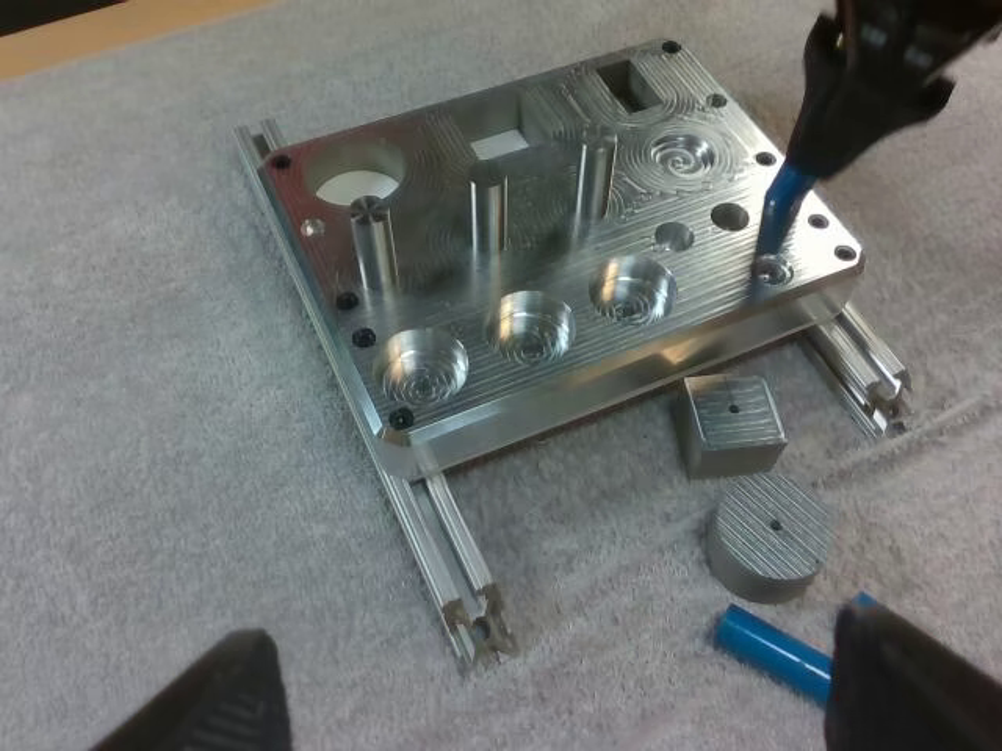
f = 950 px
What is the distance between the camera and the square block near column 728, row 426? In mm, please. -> Around 413 mm
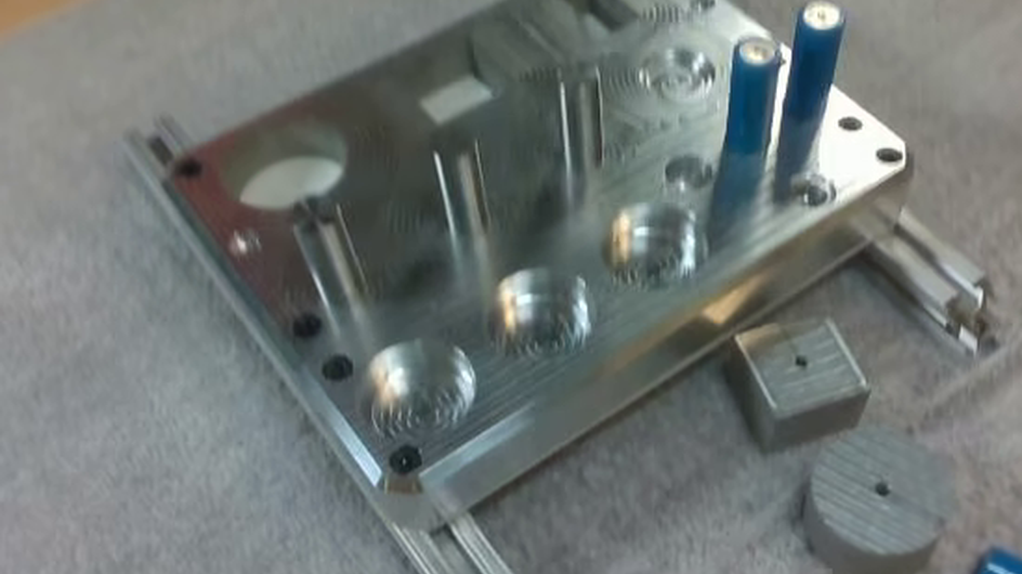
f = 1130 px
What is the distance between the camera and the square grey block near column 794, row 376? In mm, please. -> Around 410 mm
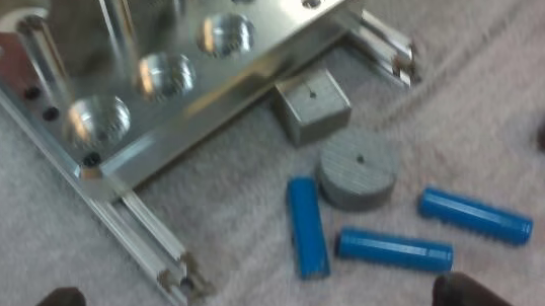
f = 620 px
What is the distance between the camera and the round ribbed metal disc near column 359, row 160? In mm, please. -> Around 371 mm
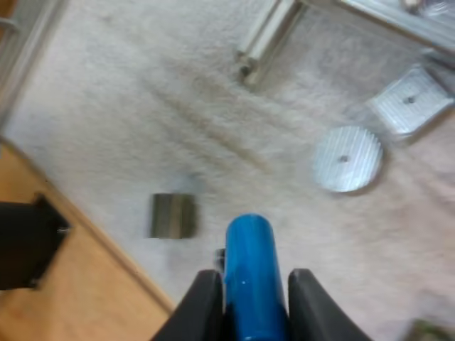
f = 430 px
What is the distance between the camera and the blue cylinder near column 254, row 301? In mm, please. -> Around 97 mm
